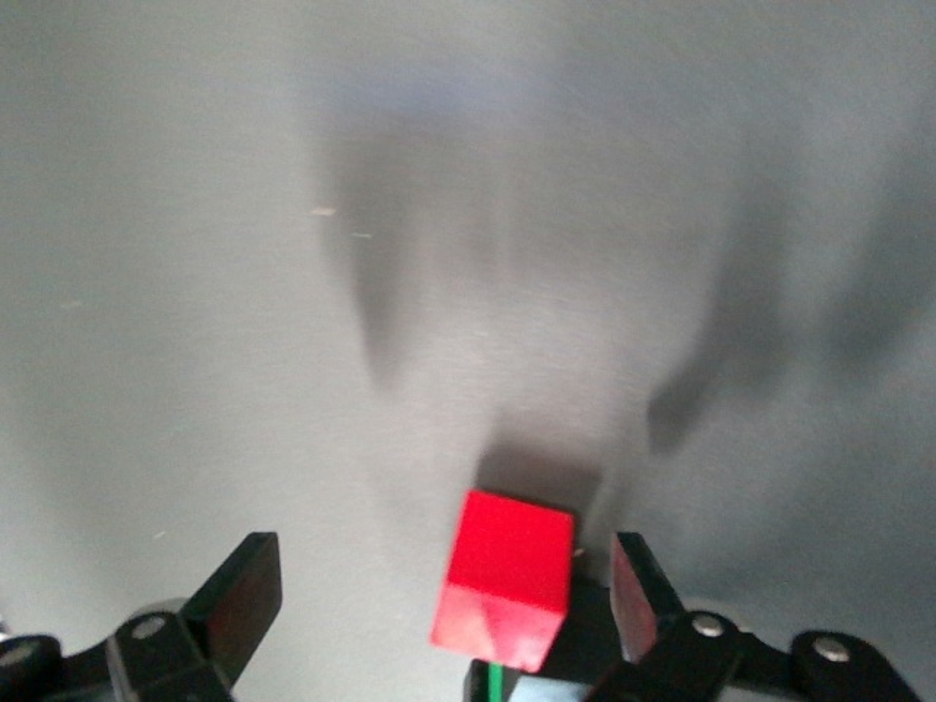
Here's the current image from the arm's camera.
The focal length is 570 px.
(1) How wide does the red cube located at <505, 587> measure in mm? Roughly is fine.
Solution: Around 34 mm across.
